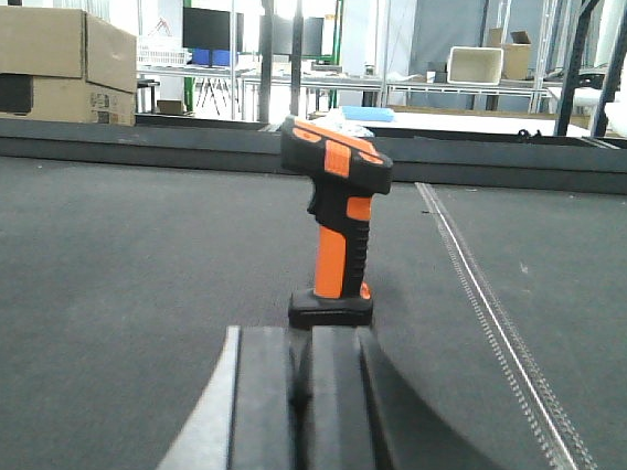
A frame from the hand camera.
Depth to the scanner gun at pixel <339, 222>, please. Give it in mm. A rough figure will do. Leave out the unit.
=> 468
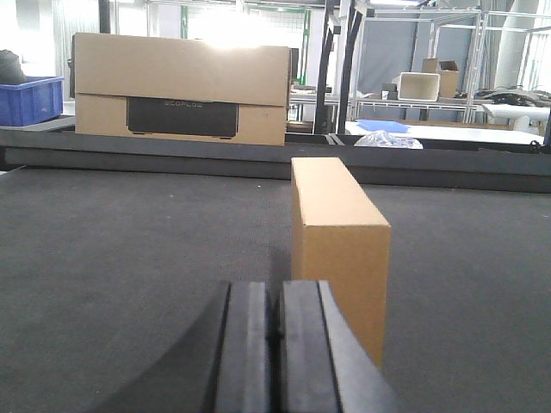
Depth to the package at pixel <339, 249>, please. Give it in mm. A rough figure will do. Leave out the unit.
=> 275
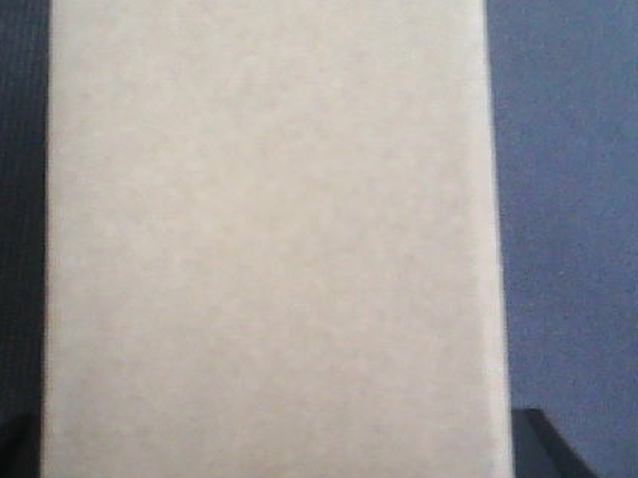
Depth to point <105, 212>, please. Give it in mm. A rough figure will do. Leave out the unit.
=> 79
